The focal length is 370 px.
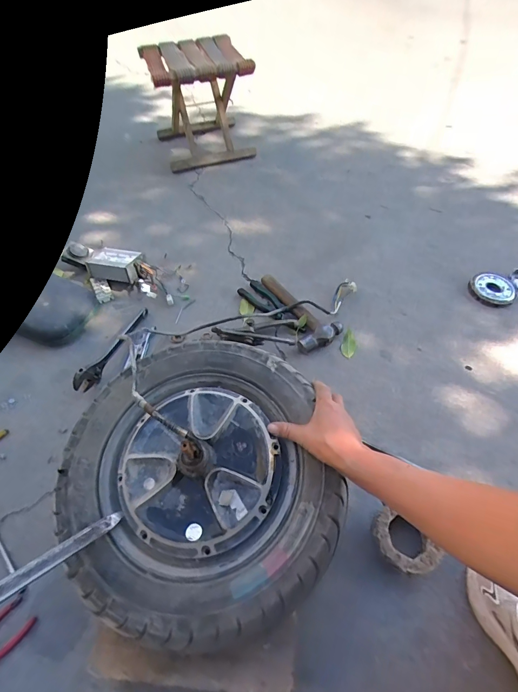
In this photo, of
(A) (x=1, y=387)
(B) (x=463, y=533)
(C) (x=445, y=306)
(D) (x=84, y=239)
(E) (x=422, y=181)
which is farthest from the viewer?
(E) (x=422, y=181)

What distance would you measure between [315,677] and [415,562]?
0.684 feet

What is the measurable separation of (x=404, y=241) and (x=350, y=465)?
79.4 centimetres

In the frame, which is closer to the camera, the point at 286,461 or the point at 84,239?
the point at 286,461

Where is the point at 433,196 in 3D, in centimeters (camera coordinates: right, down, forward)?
(54.4, -46.3, 113.6)

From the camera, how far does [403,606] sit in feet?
1.798

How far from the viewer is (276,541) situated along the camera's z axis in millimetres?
446

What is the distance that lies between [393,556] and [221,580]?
0.273 meters

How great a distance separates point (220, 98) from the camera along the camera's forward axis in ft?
3.638

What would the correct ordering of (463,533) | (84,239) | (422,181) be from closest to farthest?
(463,533) < (84,239) < (422,181)

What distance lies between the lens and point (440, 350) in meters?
0.806

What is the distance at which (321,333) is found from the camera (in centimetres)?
78.3

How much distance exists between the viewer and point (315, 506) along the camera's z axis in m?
0.457

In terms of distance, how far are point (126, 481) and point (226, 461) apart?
0.133m

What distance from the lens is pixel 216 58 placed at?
110.2 centimetres

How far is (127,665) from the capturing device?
448 mm

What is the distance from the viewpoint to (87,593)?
425 millimetres

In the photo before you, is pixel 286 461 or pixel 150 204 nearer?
pixel 286 461

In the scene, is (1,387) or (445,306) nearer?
(1,387)

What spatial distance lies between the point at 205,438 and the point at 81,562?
0.202 m

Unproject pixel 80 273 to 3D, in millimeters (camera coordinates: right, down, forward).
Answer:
(-457, -184, 934)

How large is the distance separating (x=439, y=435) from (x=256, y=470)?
405 mm

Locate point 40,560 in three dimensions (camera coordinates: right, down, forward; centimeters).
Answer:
(-23.3, 22.8, 38.9)
